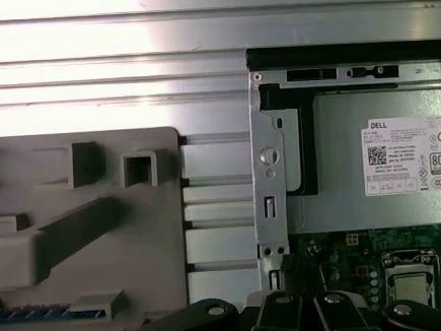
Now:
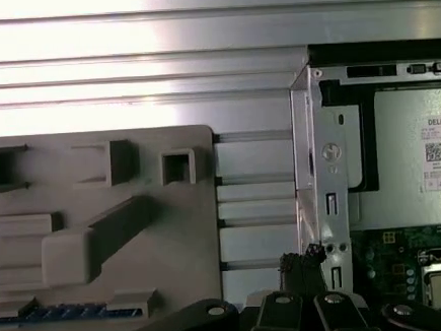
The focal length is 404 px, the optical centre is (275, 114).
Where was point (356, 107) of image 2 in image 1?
[295, 110]
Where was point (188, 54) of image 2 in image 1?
[156, 56]
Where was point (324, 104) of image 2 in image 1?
[263, 108]
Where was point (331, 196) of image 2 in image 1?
[269, 199]
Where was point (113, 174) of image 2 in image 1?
[75, 176]
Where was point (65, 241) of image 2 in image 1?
[11, 244]
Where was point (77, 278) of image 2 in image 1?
[23, 281]
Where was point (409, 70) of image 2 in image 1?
[349, 74]
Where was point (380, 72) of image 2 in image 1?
[320, 76]
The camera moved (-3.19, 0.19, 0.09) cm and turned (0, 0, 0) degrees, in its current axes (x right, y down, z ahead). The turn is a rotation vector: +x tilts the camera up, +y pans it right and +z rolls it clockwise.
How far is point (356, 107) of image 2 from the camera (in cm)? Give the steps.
Same point in image 1: (295, 110)
Lens distortion: small
With the camera's turn undone = (295, 110) rotated by (0, 0, 0) degrees = (295, 110)
Shift in x = 295 - 356 = -61 px
Pixels from centre = 295 - 275 = 20 px
Depth = (focal length × move right - pixels from centre × move ahead) / shift = (404 × (-3.19) - 20 × 0.09) / (-61) = (-1288.76 - 1.8) / (-61) = -1290.56 / (-61) = 21.2 cm
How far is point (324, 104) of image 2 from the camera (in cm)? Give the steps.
Same point in image 1: (263, 108)
Lens distortion: small
With the camera's turn undone = (263, 108) rotated by (0, 0, 0) degrees = (263, 108)
Shift in x = 263 - 324 = -61 px
Pixels from centre = 263 - 275 = -12 px
Depth = (focal length × move right - pixels from centre × move ahead) / shift = (404 × (-3.19) - (-12) × 0.09) / (-61) = (-1288.76 - (-1.08)) / (-61) = -1287.68 / (-61) = 21.1 cm
